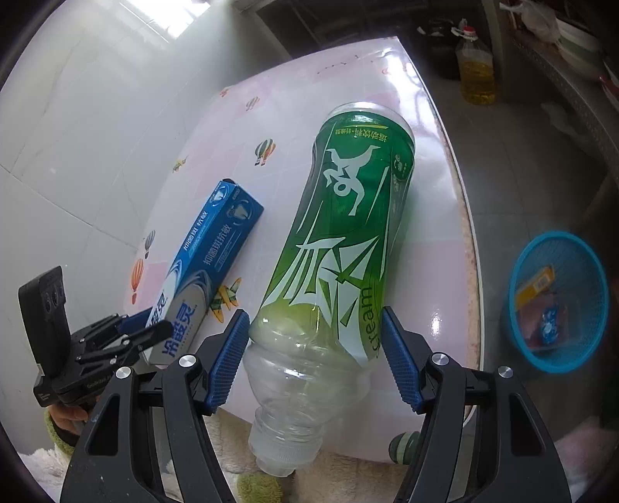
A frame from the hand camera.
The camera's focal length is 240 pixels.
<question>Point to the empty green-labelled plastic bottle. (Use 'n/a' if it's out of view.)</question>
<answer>(x=340, y=263)</answer>
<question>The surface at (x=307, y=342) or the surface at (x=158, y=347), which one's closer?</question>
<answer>The surface at (x=307, y=342), by the look of it.</answer>
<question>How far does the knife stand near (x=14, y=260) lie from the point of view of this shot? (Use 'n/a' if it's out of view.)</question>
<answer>n/a</answer>
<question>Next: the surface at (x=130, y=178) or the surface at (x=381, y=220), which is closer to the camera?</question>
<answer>The nearer one is the surface at (x=381, y=220).</answer>
